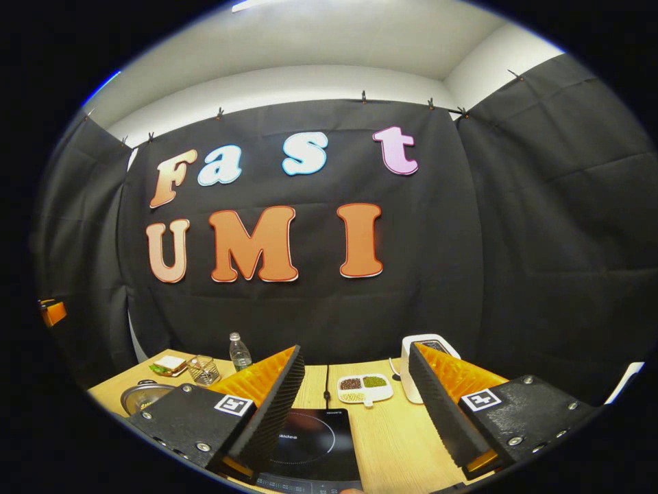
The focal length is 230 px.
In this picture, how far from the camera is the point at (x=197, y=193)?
It's roughly 85.8 centimetres from the lens.
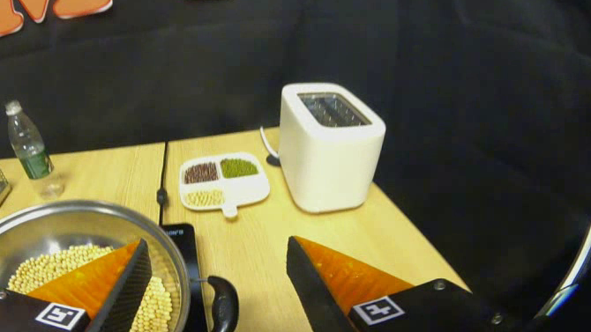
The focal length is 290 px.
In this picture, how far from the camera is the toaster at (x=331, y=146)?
It's roughly 42.7 centimetres from the lens.
